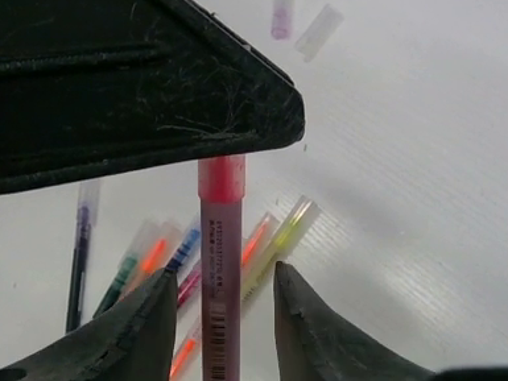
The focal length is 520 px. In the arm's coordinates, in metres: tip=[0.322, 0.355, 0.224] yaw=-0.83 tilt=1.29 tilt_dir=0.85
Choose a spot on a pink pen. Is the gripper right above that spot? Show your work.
Pink pen: pixel (221, 174)
Where the gripper would land: (224, 278)
Error right in the image ≈ 0.008 m
Error up in the image ≈ 0.021 m
Image right, in the arm's axes = (cos(yaw), sin(yaw)) = (cos(-0.83), sin(-0.83)) = (0.675, -0.738)
Image up, in the arm's axes = (-sin(yaw), cos(yaw)) = (0.738, 0.675)
Move = error right × image right + error up × image up = 0.008 × (0.675, -0.738) + 0.021 × (0.738, 0.675) = (0.021, 0.008) m
Target = tip + move = (0.322, 0.355) + (0.021, 0.008) = (0.343, 0.363) m
Length of the move = √(0.021² + 0.008²) = 0.022 m
Lined up (within 0.02 m)? 0.022 ≥ 0.02, so no
